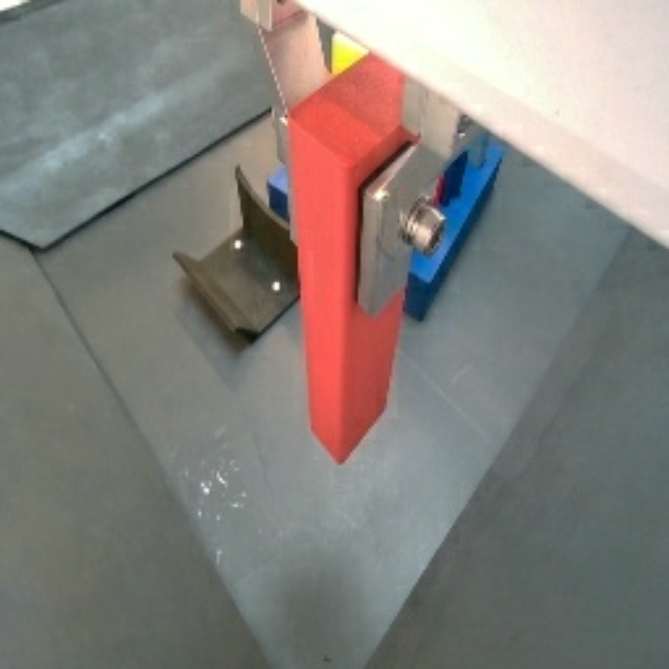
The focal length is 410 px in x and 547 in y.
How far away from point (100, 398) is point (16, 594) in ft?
0.57

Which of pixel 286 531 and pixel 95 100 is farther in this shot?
pixel 95 100

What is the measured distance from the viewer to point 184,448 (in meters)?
0.40

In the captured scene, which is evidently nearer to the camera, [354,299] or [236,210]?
[354,299]

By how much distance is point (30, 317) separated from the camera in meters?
0.42

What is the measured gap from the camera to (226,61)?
2.108 ft

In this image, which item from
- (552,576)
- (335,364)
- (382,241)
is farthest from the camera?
(552,576)

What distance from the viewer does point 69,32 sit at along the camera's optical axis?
1.784ft

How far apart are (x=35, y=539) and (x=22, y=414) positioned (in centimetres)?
10.0

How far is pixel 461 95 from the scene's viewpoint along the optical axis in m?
0.07

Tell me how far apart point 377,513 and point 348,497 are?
2.8 cm

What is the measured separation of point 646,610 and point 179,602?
299 mm

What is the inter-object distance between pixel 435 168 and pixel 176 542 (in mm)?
318

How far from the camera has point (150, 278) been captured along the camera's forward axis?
50.7cm

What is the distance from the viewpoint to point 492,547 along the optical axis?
0.32 metres

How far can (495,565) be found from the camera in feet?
0.99

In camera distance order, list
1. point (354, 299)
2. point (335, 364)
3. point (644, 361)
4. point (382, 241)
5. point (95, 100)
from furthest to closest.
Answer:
point (95, 100) > point (644, 361) > point (335, 364) > point (354, 299) > point (382, 241)

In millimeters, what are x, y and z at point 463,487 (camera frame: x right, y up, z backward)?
(130, -109, -385)

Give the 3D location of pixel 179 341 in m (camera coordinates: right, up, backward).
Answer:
(-0.168, -0.006, -0.463)

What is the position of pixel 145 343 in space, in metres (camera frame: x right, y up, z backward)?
(-0.206, -0.008, -0.461)

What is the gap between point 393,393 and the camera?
43.1 cm

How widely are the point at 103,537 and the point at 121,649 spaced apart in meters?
0.07

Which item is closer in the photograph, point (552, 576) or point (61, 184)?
point (552, 576)
